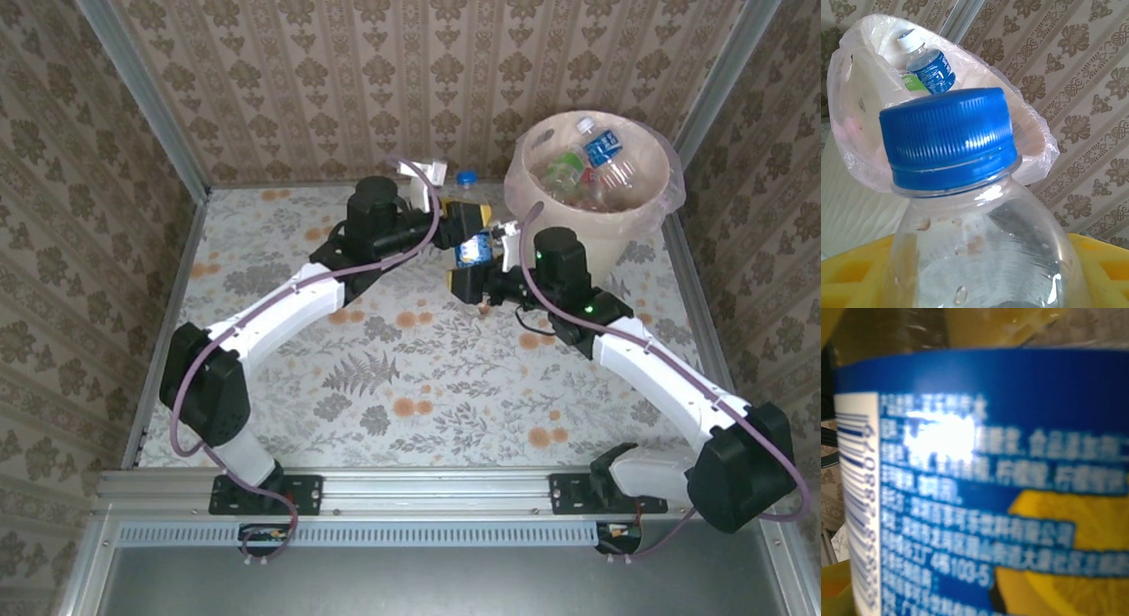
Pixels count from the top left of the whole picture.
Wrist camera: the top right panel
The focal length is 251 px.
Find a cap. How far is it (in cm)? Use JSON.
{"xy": [947, 138], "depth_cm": 6.5}
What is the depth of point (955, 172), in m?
0.07
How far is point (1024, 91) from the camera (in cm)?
61.2
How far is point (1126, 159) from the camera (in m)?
0.54
